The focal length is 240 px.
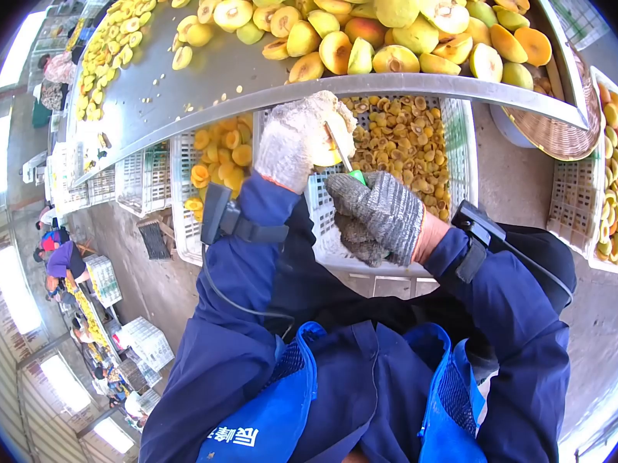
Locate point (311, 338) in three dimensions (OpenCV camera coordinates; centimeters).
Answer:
(0.4, 16.9, 34.9)

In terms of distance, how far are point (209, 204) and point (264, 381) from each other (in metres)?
0.232

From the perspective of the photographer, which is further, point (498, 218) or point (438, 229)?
point (498, 218)

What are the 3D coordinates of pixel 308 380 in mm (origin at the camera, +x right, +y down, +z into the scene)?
(-1, 153, 209)

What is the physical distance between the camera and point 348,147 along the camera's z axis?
254mm

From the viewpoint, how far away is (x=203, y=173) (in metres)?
0.682

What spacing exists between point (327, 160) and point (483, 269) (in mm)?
208

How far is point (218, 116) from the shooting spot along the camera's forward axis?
0.338 metres

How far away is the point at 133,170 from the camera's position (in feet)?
3.121

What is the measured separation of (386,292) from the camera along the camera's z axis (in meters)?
0.798

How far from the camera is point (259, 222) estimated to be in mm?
263

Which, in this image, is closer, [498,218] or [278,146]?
[278,146]

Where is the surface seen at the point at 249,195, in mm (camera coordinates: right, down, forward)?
(-66, -40, 255)

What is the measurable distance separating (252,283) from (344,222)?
137 mm

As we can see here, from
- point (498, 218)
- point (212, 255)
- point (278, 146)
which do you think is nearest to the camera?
point (278, 146)

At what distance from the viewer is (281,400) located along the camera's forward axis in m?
0.195

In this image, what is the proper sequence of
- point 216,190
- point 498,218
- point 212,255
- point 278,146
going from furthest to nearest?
1. point 498,218
2. point 212,255
3. point 216,190
4. point 278,146

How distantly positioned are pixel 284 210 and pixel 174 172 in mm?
593

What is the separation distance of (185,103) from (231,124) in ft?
0.670

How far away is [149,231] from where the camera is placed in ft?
3.197

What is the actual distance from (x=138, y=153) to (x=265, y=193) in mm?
1138

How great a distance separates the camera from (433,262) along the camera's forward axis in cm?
23.2
